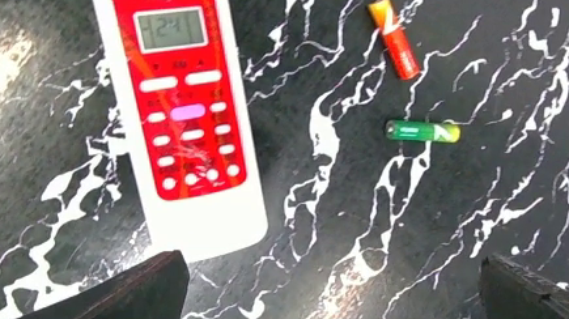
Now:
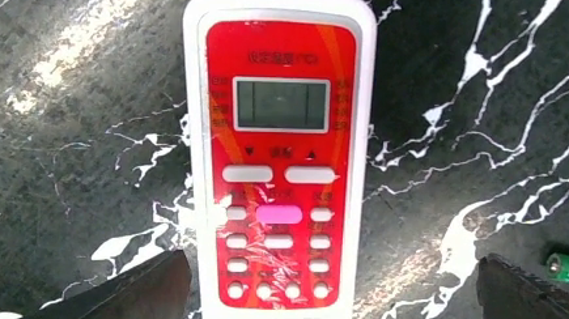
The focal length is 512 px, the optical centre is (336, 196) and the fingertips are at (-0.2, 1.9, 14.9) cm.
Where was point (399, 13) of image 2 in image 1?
out of view
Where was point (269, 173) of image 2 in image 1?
[174, 81]
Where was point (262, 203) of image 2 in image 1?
[174, 106]
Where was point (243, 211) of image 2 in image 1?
[162, 114]
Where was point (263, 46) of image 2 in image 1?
out of view
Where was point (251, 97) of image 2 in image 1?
[149, 27]
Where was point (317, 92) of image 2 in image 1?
[193, 17]
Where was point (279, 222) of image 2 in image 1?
[189, 118]
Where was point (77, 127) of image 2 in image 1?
[14, 84]
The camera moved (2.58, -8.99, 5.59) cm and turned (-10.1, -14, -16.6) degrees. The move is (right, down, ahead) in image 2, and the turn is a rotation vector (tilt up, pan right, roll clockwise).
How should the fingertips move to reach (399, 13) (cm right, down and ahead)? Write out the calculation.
Match in image 1: out of view, so can't triangulate
Depth by eye ≈ 15.6 cm
Right of the camera = (x − centre x) × depth ÷ focal length = (399 − 336) × 15.6 ÷ 512 = 1.9 cm
Down from the camera = (y − centre y) × depth ÷ focal length = (13 − 196) × 15.6 ÷ 512 = -5.6 cm
From the fingertips = (right, down, depth) − fingertips = (1.9, -5.6, 15.6) − (-0.2, 1.9, 14.9) = (2.1, -7.5, 0.7) cm
Between the fingers? no
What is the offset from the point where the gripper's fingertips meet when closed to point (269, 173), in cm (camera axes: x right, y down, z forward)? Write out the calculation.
Match in image 1: (174, 81)
Lens distortion: small
With the camera's turn undone = (174, 81) rotated by (10.1, 14, 16.6) degrees = (350, -37)
Parallax in y = -37 − 173 = -210 px
Pixels from centre = -37 − 196 = -233 px
Depth = (focal length × move down − pixels from centre × move ahead) ÷ parallax = (512 × (-8.99) − (-233) × 5.59) ÷ (-210) = (-4602.88 − (-1302.47)) ÷ (-210) = -3300.41 ÷ (-210) = 15.7 cm
Right of the camera = (x − centre x) × depth ÷ focal length = (269 − 336) × 15.7 ÷ 512 = -2.1 cm
Down from the camera = (y − centre y) × depth ÷ focal length = (173 − 196) × 15.7 ÷ 512 = -0.7 cm
From the fingertips = (right, down, depth) − fingertips = (-2.1, -0.7, 15.7) − (-0.2, 1.9, 14.9) = (-1.9, -2.6, 0.8) cm
Between the fingers? no
